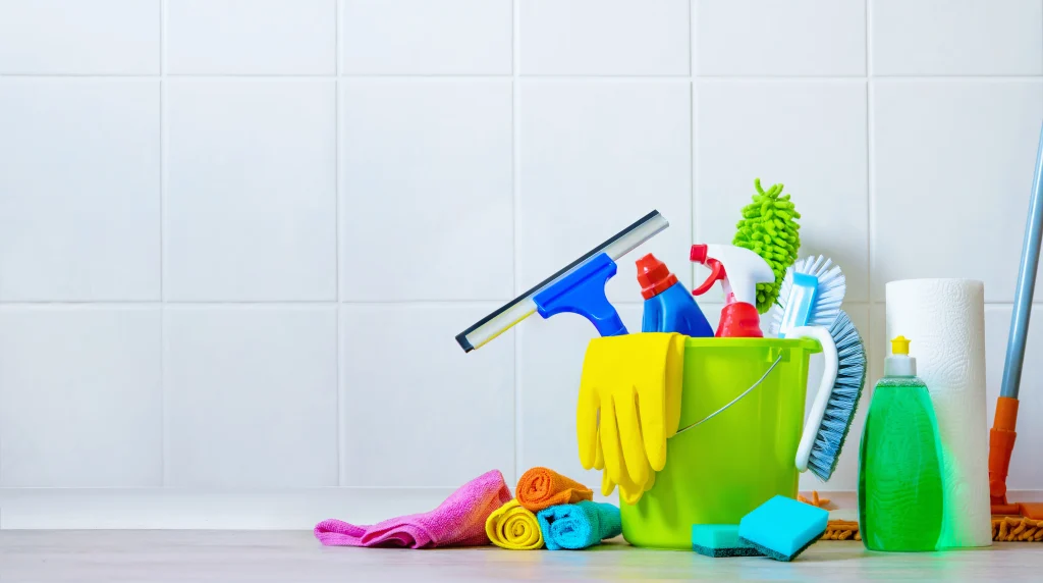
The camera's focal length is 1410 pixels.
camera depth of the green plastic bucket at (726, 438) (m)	1.37
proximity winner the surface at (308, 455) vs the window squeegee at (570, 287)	window squeegee at (570, 287)
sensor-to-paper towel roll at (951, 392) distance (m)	1.38
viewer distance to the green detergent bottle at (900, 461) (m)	1.35
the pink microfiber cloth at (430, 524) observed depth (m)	1.41
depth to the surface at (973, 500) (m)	1.38
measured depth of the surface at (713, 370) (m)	1.36
